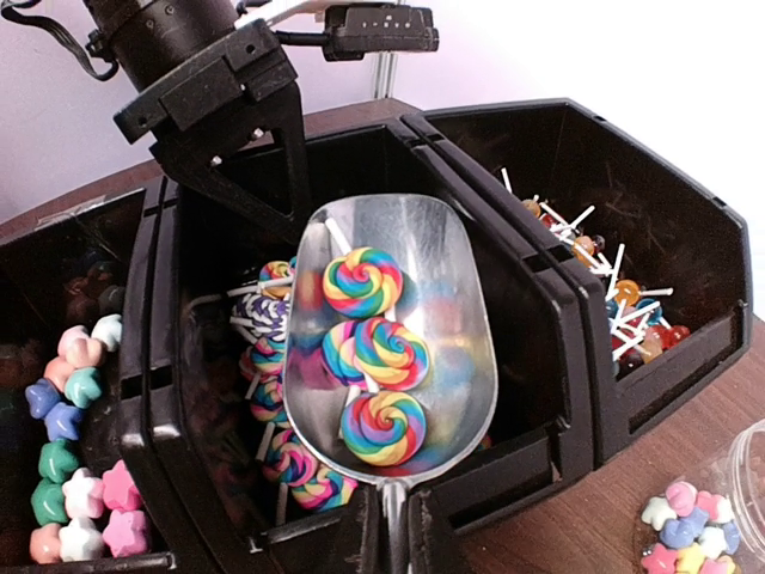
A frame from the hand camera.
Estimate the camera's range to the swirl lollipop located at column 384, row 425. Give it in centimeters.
10.3 centimeters

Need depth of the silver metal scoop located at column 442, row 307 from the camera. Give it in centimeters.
12.7 centimeters

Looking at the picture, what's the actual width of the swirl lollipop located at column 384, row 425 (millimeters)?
22 millimeters

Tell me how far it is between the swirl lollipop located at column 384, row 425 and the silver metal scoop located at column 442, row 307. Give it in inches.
1.7 inches

